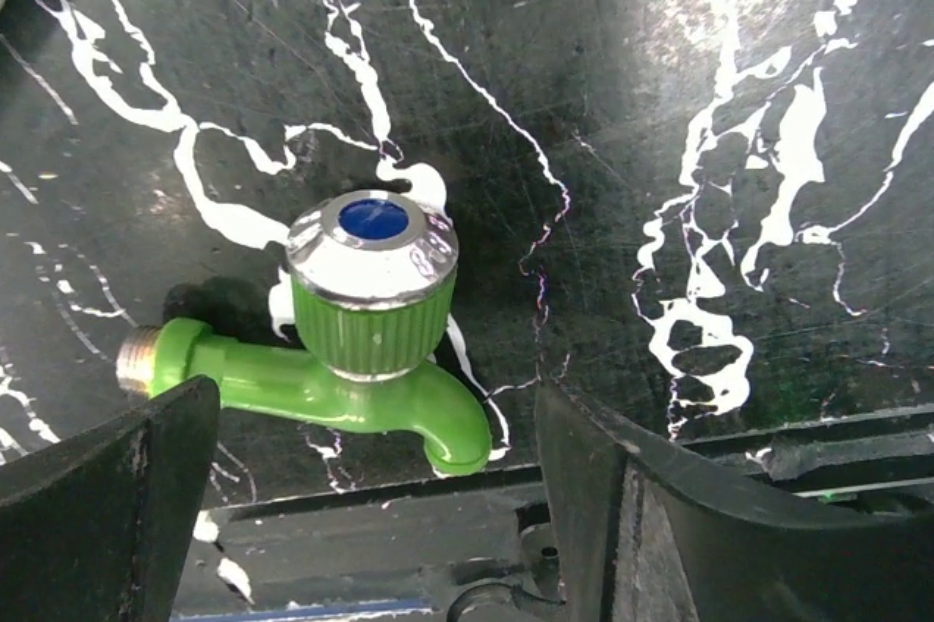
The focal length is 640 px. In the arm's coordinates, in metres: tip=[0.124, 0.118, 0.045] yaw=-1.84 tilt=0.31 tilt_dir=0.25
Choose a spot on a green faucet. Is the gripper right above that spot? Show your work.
Green faucet: pixel (370, 357)
Going straight down, the gripper lands at: (376, 383)
Error right in the picture ≈ 0.000 m
Error up in the picture ≈ 0.011 m
Picture right, in the arm's axes = (cos(yaw), sin(yaw)) = (cos(-1.84), sin(-1.84)) = (-0.266, -0.964)
Picture up, in the arm's axes = (-sin(yaw), cos(yaw)) = (0.964, -0.266)
Move = error right · picture right + error up · picture up = 0.000 · (-0.266, -0.964) + 0.011 · (0.964, -0.266) = (0.011, -0.003) m
New position = tip + move = (0.124, 0.118) + (0.011, -0.003) = (0.135, 0.115) m
Distance to move = √(0.011² + (-0.003)²) = 0.011 m
Lined up (within 0.02 m)? 0.011 < 0.02, so yes
